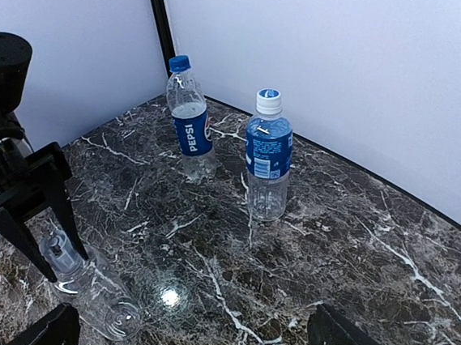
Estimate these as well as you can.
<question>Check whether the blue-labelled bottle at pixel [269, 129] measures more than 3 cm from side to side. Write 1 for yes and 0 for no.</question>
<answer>1</answer>
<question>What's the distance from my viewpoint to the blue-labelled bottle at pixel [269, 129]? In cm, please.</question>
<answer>Approximately 32.8 cm.</answer>
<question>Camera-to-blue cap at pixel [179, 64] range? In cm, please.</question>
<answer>Approximately 38.3 cm.</answer>
